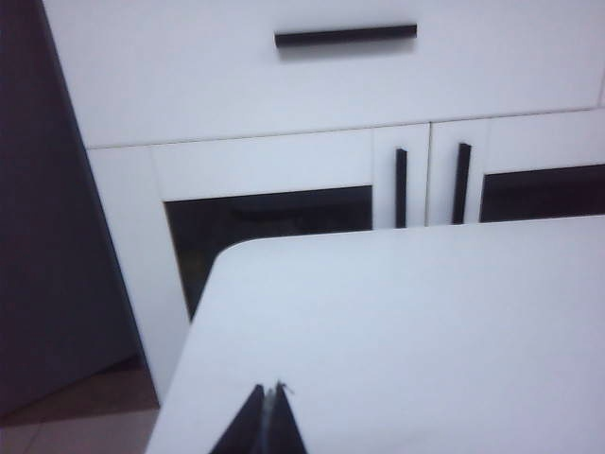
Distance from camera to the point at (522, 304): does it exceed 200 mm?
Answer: Yes.
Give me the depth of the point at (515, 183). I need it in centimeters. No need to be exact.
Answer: ~55 cm.
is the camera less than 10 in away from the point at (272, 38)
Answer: No.
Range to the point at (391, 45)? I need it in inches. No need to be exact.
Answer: ~18 in.
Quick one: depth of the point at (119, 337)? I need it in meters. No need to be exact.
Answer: ~1.44 m.
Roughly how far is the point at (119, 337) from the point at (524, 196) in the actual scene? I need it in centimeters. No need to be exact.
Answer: ~133 cm.
